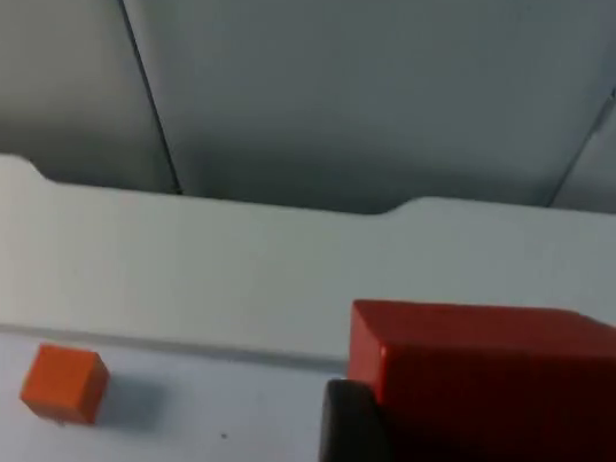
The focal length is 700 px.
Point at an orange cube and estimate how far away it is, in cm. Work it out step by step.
Location: (63, 386)
Endpoints: (28, 374), (103, 393)
Apparent size = sqrt((103 - 28)^2 + (393 - 374)^2) = 77 px
Actual size ≈ 6.3 cm
Distance = focal length * actual size / apparent size = 700 * 6.3 / 77 = 57.3 cm
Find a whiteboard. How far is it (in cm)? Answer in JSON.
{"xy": [201, 427], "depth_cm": 57.8}
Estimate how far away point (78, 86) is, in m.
0.676
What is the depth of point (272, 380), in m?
0.594
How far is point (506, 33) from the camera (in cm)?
52.1
